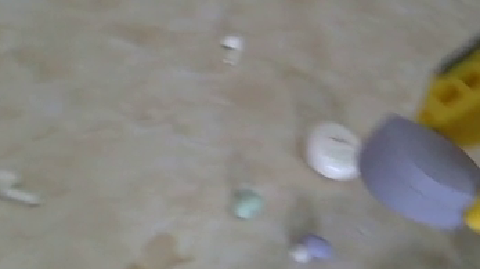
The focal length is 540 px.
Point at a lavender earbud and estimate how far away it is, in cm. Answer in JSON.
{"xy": [311, 248], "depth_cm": 37.6}
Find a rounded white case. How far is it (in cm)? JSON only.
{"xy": [332, 151], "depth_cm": 42.7}
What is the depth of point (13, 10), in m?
0.444
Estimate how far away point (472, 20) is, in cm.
66.7
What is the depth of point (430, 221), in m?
0.214
